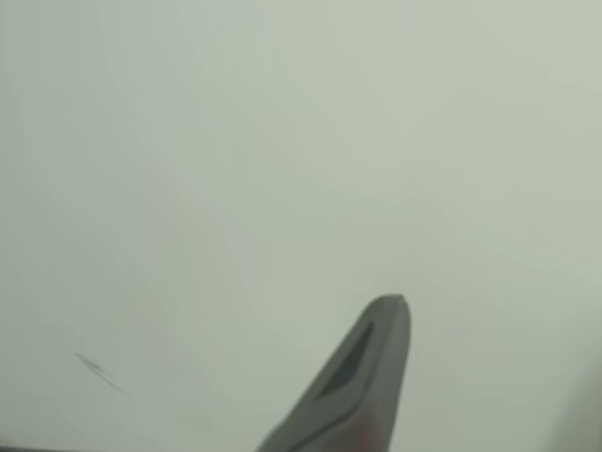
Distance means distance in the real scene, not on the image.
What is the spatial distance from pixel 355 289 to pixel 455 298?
0.283 feet

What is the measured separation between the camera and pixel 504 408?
583 millimetres

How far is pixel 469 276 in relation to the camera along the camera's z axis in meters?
0.526

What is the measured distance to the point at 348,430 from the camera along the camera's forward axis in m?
0.084

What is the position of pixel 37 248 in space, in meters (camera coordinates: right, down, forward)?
(-0.224, 0.023, 0.665)

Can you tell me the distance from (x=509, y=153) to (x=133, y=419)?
504mm

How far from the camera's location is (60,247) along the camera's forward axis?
0.655 metres

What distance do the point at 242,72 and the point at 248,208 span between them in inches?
4.38

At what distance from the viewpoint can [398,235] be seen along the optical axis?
0.530 meters

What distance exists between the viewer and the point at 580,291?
49.6cm

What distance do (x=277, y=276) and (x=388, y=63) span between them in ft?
0.713

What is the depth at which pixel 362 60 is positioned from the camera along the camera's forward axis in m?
0.471

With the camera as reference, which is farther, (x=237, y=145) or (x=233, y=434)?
(x=233, y=434)

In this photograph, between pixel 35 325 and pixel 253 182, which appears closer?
pixel 253 182

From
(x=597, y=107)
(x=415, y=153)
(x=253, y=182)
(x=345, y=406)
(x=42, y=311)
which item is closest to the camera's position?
(x=345, y=406)

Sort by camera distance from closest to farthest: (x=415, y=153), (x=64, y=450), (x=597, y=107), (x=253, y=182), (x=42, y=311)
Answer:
(x=597, y=107)
(x=415, y=153)
(x=253, y=182)
(x=42, y=311)
(x=64, y=450)

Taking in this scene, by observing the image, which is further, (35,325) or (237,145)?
(35,325)

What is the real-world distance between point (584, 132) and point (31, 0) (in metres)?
0.399

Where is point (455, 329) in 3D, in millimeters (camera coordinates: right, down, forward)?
(131, 90, 558)

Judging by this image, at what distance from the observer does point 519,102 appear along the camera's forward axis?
441 mm

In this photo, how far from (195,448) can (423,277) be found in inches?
14.01

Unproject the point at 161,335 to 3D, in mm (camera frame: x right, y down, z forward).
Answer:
(-127, 105, 673)

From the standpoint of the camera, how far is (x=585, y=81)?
1.368 ft
